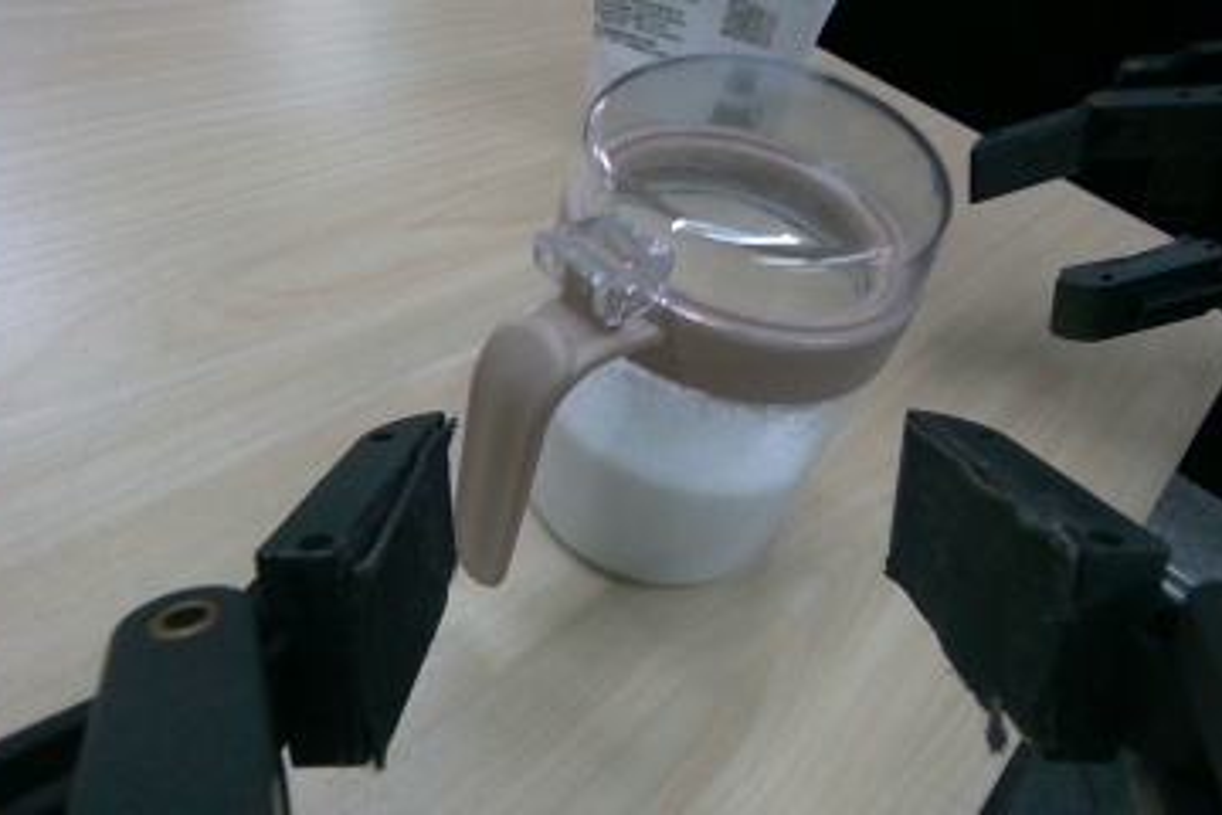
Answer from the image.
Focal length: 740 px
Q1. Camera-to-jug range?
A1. Looks like 0.137m.

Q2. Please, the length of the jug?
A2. Maybe 0.135m.

